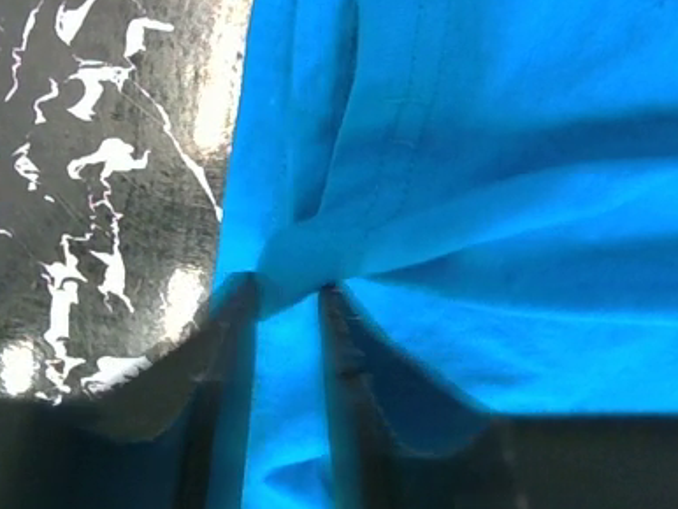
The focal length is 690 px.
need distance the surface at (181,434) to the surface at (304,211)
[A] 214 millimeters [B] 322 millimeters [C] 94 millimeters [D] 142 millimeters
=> C
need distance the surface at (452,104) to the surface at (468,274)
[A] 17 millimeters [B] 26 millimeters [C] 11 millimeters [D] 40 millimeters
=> D
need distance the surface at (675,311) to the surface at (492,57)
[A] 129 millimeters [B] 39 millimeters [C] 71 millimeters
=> C
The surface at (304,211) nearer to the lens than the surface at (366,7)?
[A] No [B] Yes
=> A
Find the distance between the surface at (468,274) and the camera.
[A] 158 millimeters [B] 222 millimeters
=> A
